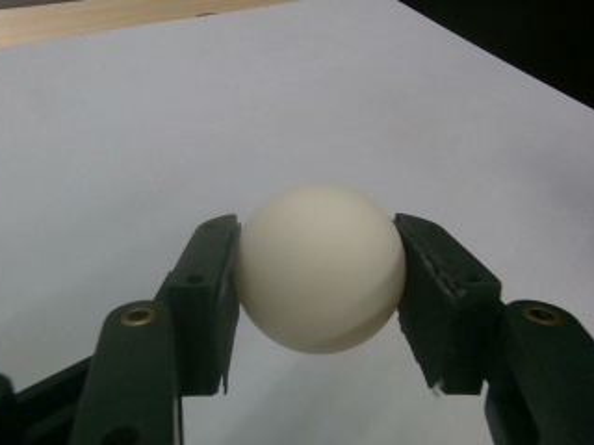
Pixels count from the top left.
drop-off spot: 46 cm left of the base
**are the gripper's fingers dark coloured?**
yes, the gripper's fingers are dark.

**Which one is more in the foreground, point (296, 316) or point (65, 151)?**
point (296, 316)

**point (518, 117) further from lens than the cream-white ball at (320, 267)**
yep

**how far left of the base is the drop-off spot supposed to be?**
the drop-off spot is 46 cm left of the base.

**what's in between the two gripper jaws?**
a cream-white ball

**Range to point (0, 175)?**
21.0 cm

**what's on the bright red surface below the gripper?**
the surface is pale grey-white, not red

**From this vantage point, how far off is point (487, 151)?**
34.5 cm

